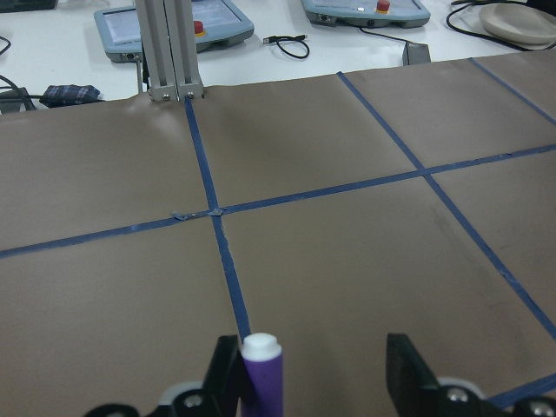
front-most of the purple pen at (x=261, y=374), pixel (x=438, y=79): the purple pen at (x=261, y=374)
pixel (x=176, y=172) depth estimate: 44.7cm
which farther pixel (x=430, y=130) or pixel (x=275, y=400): pixel (x=430, y=130)
